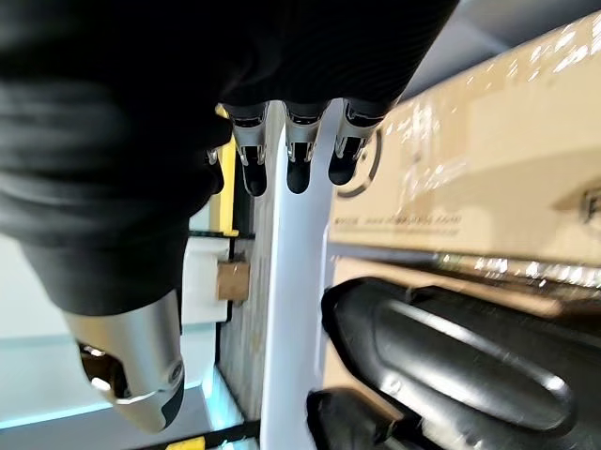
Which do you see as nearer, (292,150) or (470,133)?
(292,150)

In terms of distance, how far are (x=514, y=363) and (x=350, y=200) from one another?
0.675ft

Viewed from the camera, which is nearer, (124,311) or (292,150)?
(124,311)

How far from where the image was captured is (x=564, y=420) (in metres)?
0.17

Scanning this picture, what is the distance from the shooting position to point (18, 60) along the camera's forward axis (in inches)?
1.54

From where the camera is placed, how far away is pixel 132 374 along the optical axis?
0.08 metres

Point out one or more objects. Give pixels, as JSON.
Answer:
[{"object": "carton", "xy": [488, 159]}]

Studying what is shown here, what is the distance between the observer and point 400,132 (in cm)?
27.8

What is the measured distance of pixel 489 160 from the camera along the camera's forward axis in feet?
0.69

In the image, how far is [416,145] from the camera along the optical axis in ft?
0.86

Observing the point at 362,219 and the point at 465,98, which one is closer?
the point at 465,98

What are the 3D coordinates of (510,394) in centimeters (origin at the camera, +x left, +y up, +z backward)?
(-14.9, -10.3, -19.7)

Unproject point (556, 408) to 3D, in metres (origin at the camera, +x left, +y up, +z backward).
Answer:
(-0.161, -0.101, -0.174)

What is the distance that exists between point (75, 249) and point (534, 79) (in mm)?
259

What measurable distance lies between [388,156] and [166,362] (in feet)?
0.90

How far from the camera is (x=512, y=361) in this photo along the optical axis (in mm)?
198

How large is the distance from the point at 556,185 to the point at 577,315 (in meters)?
0.08

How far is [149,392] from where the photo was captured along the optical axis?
0.266 feet
